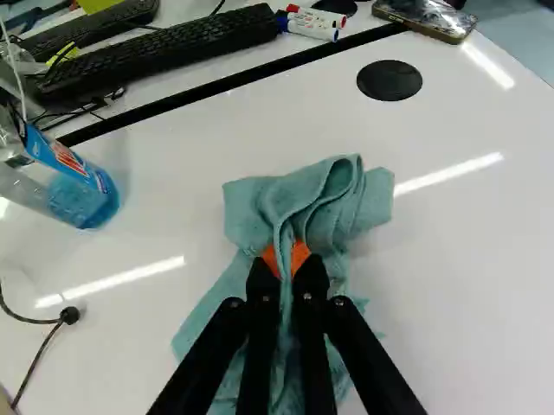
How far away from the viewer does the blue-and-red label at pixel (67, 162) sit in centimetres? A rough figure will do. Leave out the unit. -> 21
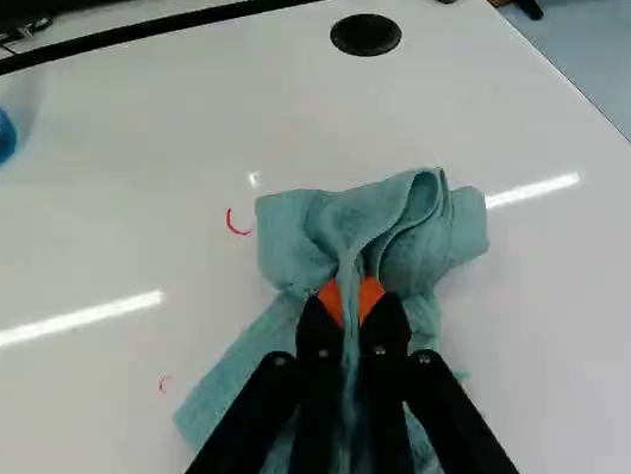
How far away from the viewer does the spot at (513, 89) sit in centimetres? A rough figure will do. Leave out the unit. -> 29
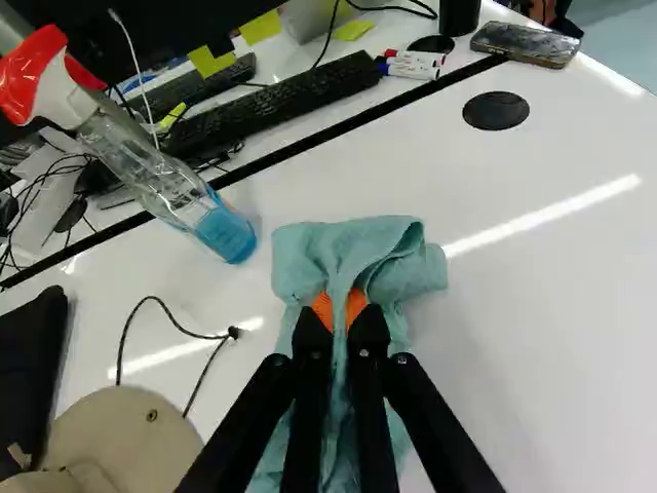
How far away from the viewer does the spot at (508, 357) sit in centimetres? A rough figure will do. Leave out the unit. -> 23
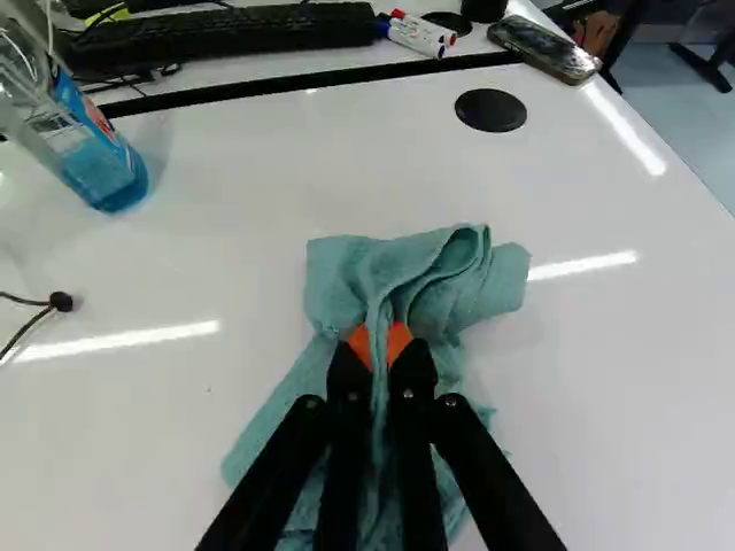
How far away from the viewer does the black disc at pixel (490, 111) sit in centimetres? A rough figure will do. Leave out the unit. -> 34
